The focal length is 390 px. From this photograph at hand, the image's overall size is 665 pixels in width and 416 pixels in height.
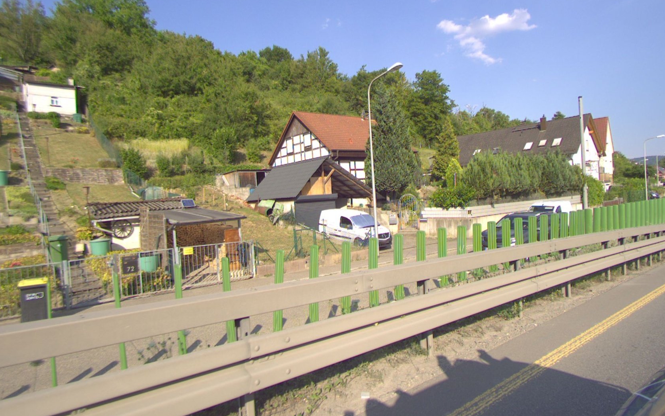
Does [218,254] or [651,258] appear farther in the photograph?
[218,254]

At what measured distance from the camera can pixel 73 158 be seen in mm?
27609

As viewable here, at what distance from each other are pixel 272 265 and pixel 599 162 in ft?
164

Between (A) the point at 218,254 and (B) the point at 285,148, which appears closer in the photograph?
(A) the point at 218,254

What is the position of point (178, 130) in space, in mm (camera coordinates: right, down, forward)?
(-16711, -8053, 42586)

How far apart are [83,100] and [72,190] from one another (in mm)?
26693

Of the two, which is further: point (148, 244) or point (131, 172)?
point (131, 172)

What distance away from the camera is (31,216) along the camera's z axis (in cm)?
1771

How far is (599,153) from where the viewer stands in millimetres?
49328

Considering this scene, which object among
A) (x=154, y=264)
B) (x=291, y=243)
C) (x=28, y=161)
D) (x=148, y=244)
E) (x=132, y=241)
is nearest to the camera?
(x=154, y=264)

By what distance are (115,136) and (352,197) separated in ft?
80.1

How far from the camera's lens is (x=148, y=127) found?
40034 millimetres

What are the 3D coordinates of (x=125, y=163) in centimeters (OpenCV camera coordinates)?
(-1500, -309, 2845)

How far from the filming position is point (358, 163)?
3331cm

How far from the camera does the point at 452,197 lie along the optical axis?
903 inches

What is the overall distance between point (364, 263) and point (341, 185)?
40.6 ft

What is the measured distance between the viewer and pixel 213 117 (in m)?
44.7

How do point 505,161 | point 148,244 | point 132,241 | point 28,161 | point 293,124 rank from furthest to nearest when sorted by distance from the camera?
point 293,124 > point 28,161 > point 505,161 > point 132,241 > point 148,244

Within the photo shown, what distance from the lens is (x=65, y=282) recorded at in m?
12.2

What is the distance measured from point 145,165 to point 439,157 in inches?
1071

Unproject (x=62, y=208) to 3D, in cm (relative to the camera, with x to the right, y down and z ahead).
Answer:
(-1366, 5, 1989)

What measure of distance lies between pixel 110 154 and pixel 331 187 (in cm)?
1921

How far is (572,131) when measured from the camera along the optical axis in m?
44.2
